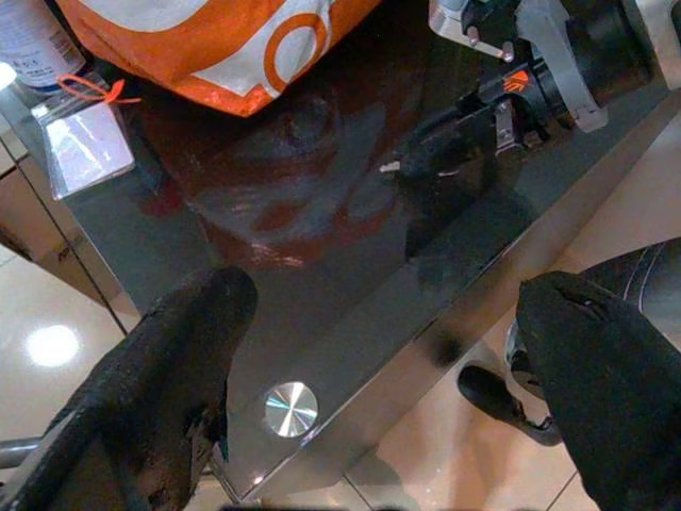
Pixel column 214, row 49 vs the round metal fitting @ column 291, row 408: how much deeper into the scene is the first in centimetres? Roughly 7.1 centimetres farther from the camera.
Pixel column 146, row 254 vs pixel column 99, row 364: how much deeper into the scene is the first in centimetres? Roughly 20.6 centimetres farther from the camera.
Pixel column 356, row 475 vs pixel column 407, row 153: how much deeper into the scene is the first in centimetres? Roughly 42.2 centimetres farther from the camera.
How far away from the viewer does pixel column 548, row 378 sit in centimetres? It's 8.7 centimetres away.
